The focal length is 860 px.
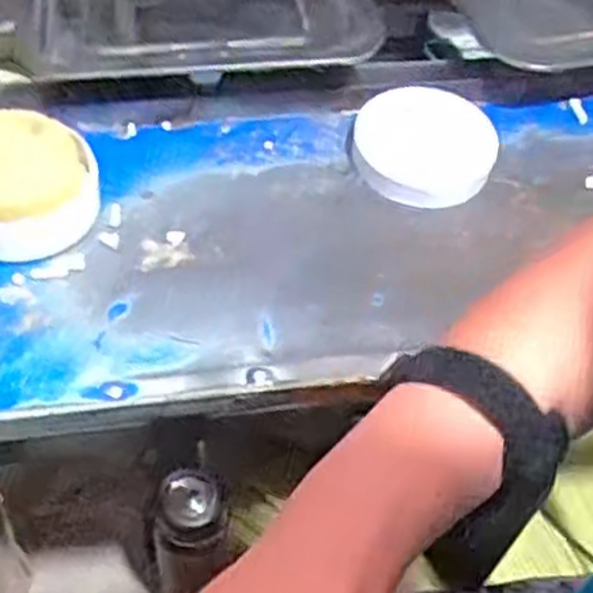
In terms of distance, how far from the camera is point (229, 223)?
599 millimetres

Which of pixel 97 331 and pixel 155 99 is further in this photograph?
pixel 155 99

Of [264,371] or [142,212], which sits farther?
[142,212]

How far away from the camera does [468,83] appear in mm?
692

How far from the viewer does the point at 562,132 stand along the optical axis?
0.68m

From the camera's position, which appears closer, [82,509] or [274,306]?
[274,306]

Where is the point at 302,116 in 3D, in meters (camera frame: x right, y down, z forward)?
(0.005, -0.138, 0.665)

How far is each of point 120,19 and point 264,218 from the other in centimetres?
58.4

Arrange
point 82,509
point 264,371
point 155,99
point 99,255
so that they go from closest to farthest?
point 264,371
point 99,255
point 155,99
point 82,509

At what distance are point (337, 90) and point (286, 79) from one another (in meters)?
0.04

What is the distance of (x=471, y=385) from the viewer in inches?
13.07

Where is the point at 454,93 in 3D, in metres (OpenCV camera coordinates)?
(0.124, -0.159, 0.680)

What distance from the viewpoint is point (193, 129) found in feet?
2.17

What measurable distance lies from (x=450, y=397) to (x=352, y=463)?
4.8 cm

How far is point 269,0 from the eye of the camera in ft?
3.22

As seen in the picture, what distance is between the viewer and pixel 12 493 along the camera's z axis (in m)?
1.06

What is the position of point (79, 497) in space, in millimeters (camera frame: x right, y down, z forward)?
(-273, 253, 1067)

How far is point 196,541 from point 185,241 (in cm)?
36.4

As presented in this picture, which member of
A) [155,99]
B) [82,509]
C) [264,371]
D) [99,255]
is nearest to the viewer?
[264,371]

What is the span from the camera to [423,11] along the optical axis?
1.00m

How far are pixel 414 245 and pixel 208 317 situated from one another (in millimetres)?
163

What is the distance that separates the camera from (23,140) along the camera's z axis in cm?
57.1

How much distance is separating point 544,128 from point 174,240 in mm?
308
